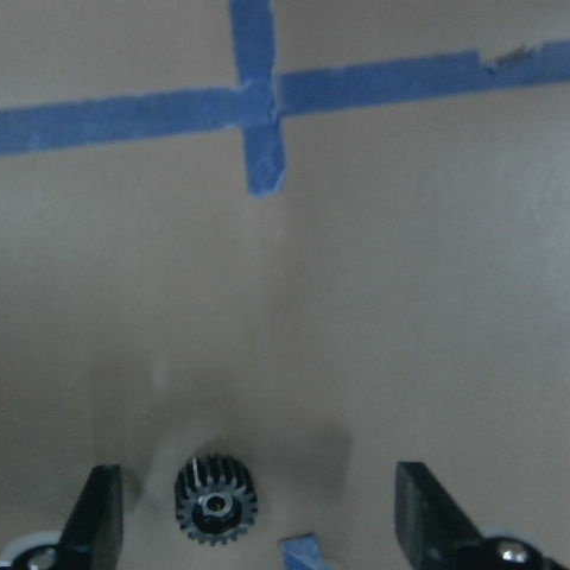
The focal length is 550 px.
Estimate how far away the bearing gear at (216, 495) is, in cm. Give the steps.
Actual size ≈ 2.4 cm
Edges: (216, 455), (216, 544)
Size in the image = 544 - 455 = 89 px
Distance from the camera = focal length * actual size / size in the image = 550 * 2.4 / 89 = 14.8 cm
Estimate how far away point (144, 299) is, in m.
0.139
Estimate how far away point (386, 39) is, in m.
0.129
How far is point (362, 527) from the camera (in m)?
0.166
